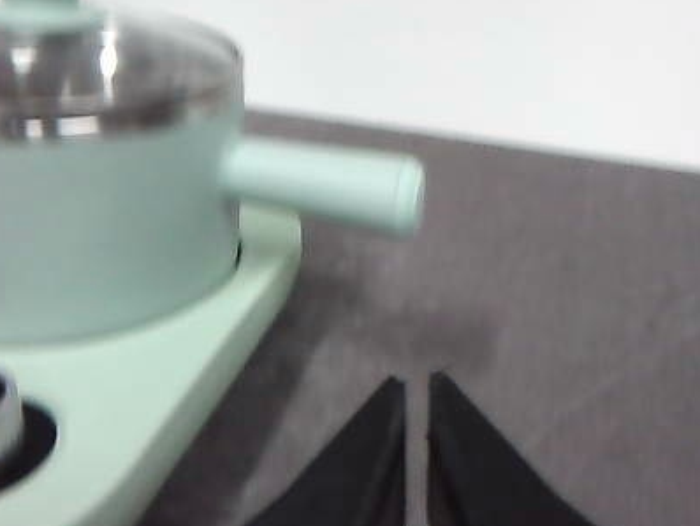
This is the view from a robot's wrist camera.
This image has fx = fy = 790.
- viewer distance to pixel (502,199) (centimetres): 60.5
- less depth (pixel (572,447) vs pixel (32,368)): pixel (32,368)
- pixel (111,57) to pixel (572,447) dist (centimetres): 25.6
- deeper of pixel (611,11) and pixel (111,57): pixel (611,11)
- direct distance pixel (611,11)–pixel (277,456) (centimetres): 49.4
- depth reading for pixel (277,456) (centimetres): 34.3
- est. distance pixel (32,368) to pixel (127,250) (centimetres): 5.3
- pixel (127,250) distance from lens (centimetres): 30.5
